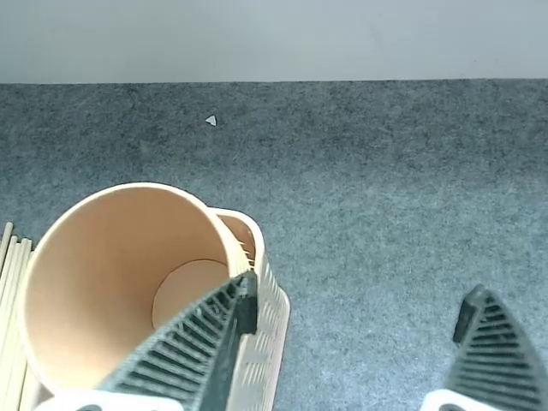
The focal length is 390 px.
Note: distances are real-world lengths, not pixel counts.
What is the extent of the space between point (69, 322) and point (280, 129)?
257 millimetres

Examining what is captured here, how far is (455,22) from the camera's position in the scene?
0.997ft

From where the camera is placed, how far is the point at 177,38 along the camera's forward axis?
340 millimetres

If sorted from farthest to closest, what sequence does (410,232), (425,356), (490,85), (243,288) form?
(490,85), (410,232), (425,356), (243,288)

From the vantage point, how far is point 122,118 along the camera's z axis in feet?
1.263

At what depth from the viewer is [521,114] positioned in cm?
34.5

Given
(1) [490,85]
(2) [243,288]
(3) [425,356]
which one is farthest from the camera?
(1) [490,85]

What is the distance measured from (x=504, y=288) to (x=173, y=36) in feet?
1.118

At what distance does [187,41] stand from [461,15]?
226 mm

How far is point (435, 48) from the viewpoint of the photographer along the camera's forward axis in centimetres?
33.0

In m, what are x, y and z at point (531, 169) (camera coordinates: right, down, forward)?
(0.208, -0.030, 0.327)

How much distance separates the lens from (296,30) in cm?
32.2

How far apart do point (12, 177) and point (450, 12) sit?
0.416 metres

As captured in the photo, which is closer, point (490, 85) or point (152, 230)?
point (152, 230)

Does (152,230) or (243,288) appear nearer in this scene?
(243,288)

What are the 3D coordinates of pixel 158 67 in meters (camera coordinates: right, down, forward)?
(-0.122, -0.135, 0.376)

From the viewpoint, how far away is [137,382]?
8.0 cm

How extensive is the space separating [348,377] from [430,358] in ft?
0.202

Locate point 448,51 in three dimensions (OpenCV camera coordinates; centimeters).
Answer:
(14.1, -13.2, 33.3)

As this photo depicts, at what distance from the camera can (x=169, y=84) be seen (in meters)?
0.394

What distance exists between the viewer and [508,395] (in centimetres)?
7.9

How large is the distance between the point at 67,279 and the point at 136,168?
0.231 m

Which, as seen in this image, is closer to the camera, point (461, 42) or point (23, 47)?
point (461, 42)
